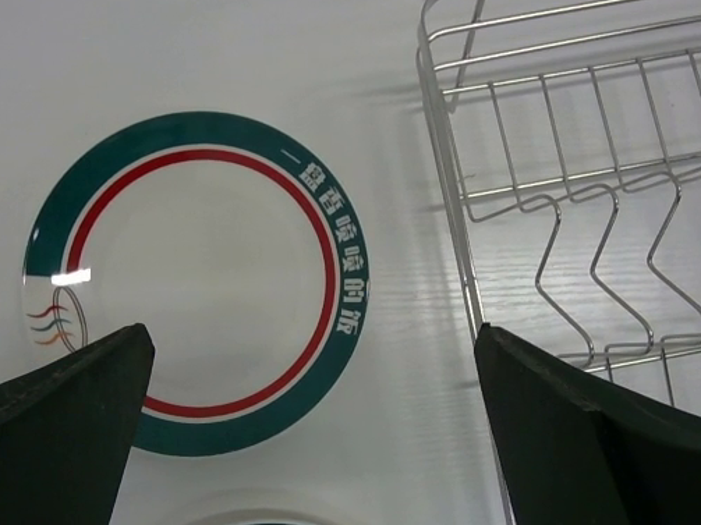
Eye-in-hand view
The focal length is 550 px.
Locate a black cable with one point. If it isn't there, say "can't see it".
can't see it
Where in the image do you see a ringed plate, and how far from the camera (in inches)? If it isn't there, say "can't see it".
<205, 283>, 13 inches
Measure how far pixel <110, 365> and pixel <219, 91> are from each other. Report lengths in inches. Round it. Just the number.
10
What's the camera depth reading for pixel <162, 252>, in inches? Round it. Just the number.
13
